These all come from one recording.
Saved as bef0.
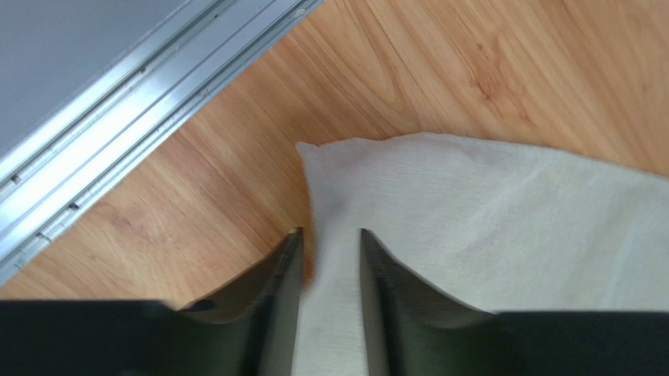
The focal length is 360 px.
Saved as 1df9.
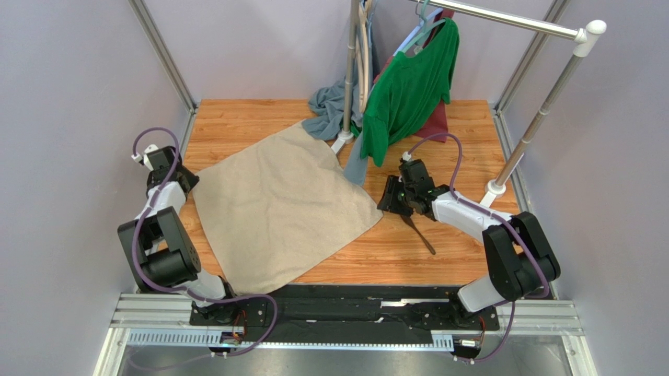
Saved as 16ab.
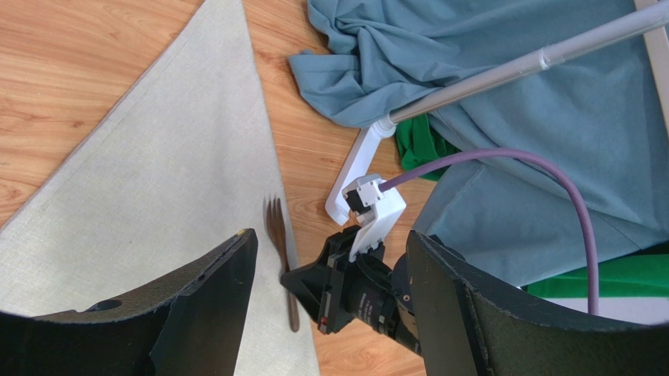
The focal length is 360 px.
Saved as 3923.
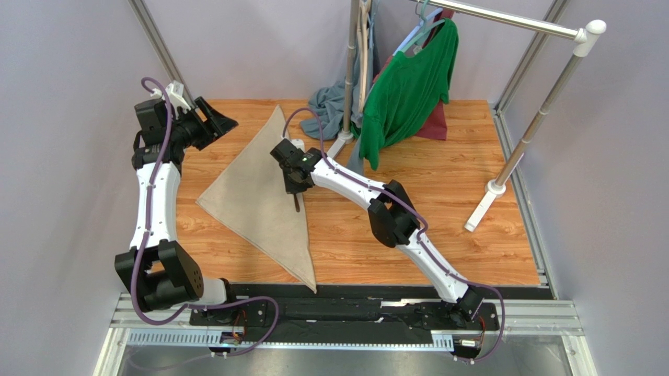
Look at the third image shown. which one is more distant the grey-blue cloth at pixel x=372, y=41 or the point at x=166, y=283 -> The grey-blue cloth at pixel x=372, y=41 is further away.
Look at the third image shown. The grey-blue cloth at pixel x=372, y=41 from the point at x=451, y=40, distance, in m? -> Looks like 0.113m.
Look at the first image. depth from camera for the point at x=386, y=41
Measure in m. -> I'd say 0.221m.
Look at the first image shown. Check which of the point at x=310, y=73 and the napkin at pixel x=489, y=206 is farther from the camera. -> That's the napkin at pixel x=489, y=206.
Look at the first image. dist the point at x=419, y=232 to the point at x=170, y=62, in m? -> Roughly 0.191m.
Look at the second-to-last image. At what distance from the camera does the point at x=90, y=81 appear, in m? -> 0.339m.
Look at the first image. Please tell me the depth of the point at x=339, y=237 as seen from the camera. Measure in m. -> The point at x=339, y=237 sits about 0.224m away.
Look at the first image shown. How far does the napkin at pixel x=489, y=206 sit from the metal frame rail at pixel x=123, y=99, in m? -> Around 0.249m.
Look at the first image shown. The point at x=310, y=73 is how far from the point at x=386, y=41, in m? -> It comes to 0.052m.
